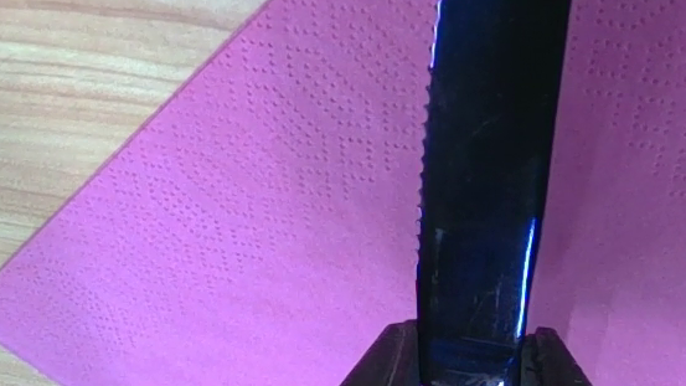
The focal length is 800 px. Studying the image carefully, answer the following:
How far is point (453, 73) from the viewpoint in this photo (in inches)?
4.54

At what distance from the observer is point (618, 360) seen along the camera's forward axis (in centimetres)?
15.7

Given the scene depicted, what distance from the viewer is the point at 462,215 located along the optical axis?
0.406ft

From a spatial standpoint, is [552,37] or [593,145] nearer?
[552,37]

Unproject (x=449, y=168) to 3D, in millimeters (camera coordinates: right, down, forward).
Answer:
(17, -4, 121)

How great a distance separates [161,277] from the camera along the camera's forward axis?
18.8 cm

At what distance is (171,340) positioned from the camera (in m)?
0.201

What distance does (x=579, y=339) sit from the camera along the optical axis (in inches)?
6.20

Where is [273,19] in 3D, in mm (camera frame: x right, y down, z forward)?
(-11, -28, 137)

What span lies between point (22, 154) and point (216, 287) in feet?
0.158

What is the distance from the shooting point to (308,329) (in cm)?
18.2

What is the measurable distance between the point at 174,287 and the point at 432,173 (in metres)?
0.087

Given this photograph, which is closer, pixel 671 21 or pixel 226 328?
pixel 671 21

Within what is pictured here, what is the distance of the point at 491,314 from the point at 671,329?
0.145 ft

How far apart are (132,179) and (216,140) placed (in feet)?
0.080

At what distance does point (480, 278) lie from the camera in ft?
0.418

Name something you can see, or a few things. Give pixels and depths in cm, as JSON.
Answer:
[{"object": "dark blue-black knife", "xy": [495, 123], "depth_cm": 11.6}]

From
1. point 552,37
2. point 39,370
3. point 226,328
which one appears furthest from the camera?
point 39,370
